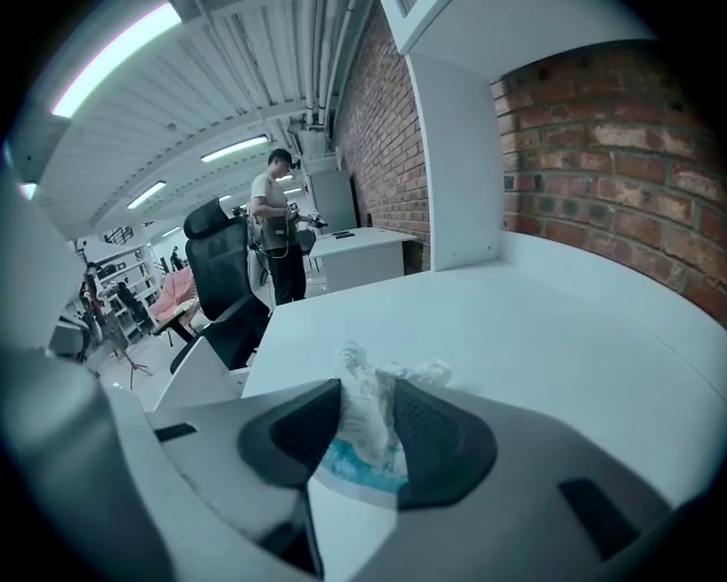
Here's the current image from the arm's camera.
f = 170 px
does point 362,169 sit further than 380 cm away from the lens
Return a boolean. False
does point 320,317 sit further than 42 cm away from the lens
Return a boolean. False
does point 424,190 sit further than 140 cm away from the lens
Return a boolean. False
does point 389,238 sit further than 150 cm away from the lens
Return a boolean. False
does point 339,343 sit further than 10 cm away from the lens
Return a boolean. True
